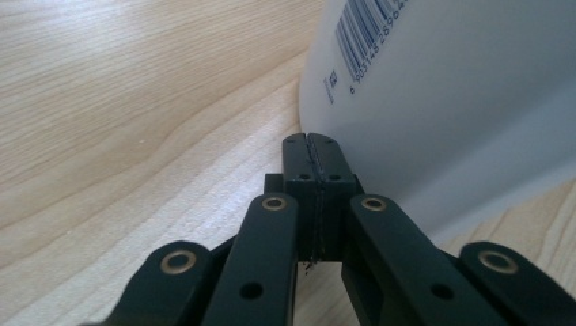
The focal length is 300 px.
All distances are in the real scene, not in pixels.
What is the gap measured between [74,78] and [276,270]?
124 millimetres

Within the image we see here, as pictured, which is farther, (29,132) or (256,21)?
(256,21)

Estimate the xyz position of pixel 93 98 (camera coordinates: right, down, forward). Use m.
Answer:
(-0.080, -0.027, 0.120)

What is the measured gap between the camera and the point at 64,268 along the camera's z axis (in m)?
0.091

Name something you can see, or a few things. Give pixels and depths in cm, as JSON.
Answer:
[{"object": "bottle", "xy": [462, 102], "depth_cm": 6.6}]

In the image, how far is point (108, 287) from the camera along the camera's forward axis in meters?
0.091

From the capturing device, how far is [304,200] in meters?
0.081

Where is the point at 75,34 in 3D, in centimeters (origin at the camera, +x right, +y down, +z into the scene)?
(-9.7, -5.9, 13.3)

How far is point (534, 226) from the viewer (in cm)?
13.1

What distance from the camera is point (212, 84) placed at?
5.27 inches

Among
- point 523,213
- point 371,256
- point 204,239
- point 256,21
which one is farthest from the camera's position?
point 256,21

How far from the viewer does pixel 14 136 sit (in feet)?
0.352

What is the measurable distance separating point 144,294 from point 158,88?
9.9 centimetres

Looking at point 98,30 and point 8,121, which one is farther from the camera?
point 98,30

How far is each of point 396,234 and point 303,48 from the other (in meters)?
0.120

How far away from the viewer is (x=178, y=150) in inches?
4.58

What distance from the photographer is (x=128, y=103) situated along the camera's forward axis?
12.2 cm
